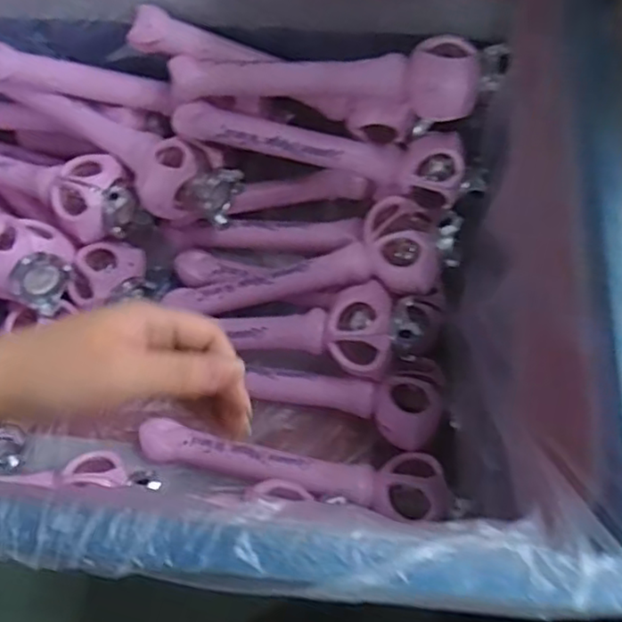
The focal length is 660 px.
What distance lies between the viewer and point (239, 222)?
2.801ft

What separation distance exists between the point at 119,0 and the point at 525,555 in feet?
2.36

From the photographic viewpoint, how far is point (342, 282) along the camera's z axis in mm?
755

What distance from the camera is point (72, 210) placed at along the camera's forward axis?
0.77 m

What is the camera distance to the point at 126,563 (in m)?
0.34

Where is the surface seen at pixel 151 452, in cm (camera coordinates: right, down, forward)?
(-17.8, 15.7, 73.5)

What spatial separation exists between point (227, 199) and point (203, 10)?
0.21 m

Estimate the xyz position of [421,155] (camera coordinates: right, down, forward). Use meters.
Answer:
(0.126, -0.178, 0.757)

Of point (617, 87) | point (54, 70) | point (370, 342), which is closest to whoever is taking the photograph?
point (617, 87)

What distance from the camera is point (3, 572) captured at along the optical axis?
3.281ft

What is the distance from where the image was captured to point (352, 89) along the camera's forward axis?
727mm

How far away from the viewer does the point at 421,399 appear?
0.71 meters

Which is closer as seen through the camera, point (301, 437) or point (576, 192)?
point (576, 192)

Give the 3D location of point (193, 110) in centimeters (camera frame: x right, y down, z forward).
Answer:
(-13.2, -22.5, 74.5)

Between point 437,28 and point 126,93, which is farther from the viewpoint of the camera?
point 126,93

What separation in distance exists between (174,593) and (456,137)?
0.75m

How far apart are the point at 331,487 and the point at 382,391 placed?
11.8cm

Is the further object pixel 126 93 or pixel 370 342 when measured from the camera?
pixel 126 93

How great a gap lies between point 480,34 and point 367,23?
122 millimetres

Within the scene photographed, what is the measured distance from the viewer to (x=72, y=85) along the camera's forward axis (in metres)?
0.79

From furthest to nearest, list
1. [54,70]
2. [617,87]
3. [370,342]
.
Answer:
[54,70]
[370,342]
[617,87]

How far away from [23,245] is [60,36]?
0.905 feet

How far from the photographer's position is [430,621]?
3.100ft
